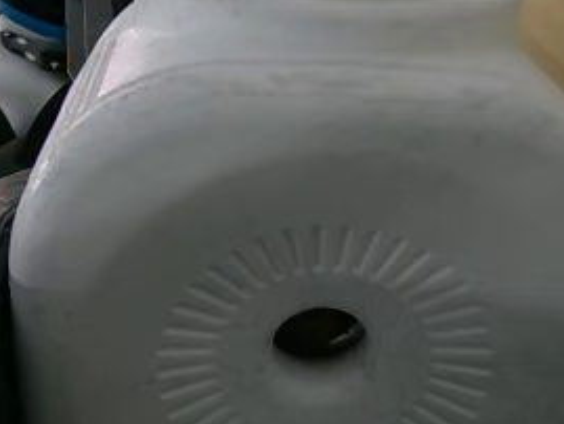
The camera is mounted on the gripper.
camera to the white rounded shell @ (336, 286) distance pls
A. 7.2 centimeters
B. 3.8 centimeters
A.
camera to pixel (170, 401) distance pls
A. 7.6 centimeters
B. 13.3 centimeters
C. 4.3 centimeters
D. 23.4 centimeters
A.
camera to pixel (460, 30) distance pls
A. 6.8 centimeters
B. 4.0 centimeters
A.
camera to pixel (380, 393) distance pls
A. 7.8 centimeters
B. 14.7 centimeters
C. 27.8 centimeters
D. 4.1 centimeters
A.
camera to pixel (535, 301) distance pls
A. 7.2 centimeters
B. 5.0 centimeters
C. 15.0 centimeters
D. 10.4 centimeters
A.
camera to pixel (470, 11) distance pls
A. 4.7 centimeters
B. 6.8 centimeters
B.
